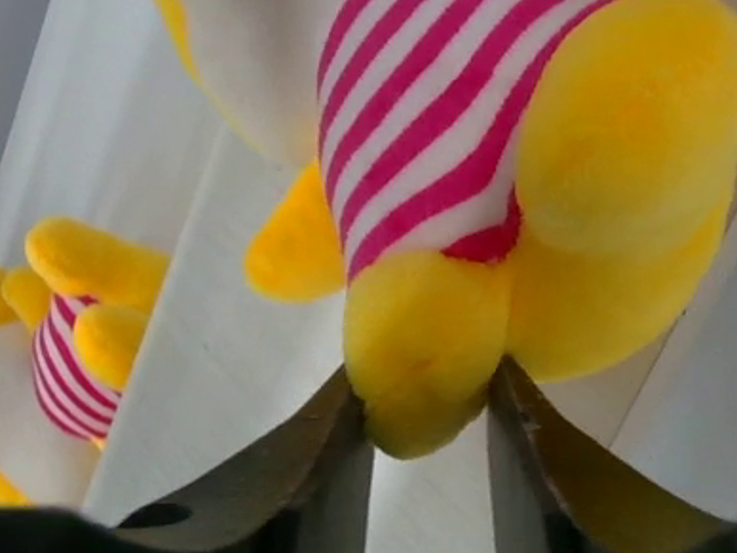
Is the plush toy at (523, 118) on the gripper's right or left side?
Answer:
right
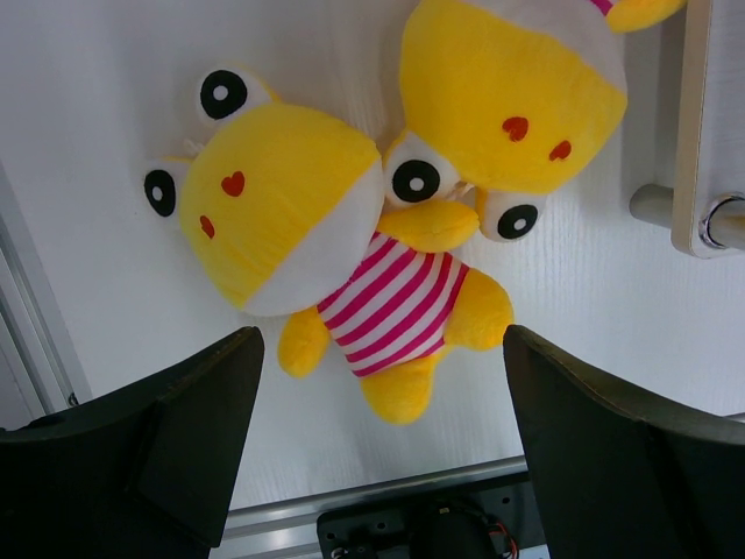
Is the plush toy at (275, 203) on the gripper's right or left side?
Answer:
left
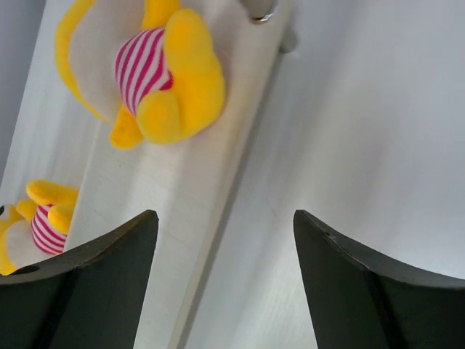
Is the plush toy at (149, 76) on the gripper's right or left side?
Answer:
left
